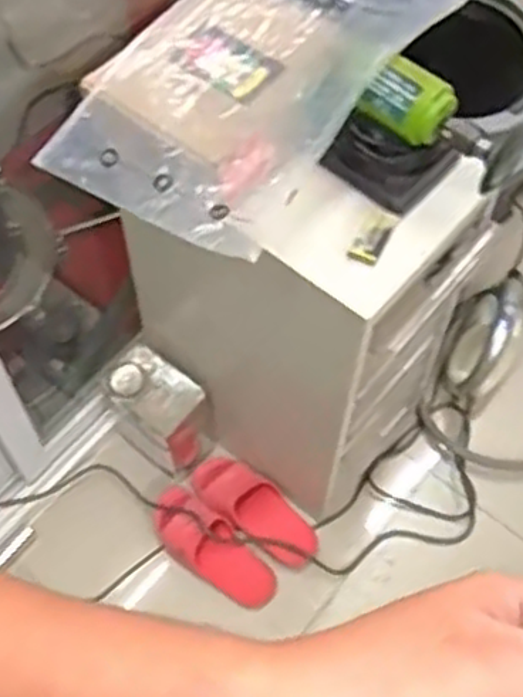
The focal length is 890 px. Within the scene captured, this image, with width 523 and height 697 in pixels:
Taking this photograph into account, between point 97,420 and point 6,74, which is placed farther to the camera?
point 97,420

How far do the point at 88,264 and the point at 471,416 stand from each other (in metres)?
0.798

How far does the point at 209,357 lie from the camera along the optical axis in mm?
1405

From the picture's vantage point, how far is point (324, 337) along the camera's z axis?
131.8 centimetres

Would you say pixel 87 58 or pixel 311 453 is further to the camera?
pixel 311 453

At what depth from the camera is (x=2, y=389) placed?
133.8 cm

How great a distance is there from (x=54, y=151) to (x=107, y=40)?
0.745 ft

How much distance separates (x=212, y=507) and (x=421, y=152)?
784 millimetres

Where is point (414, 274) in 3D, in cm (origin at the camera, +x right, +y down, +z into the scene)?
(17.4, -8.4, 102.1)

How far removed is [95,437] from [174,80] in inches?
29.70

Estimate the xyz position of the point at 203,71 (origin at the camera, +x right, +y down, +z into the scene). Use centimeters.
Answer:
(-6.7, -32.1, 104.6)

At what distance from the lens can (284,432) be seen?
1.453 m

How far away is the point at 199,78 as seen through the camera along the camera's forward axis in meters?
1.039

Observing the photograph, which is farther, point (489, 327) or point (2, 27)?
point (489, 327)

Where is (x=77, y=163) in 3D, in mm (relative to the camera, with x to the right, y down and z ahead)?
(-206, -207, 1005)

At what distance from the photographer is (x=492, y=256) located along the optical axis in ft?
6.070

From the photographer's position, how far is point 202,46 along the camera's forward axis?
3.493ft

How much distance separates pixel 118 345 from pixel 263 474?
1.250 ft

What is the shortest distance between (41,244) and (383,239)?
2.449ft

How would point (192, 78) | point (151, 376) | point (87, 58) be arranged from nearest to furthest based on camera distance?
point (192, 78)
point (87, 58)
point (151, 376)

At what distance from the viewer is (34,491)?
153.8cm

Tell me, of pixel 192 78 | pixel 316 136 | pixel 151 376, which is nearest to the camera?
pixel 316 136

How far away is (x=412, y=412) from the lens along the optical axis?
1.648m
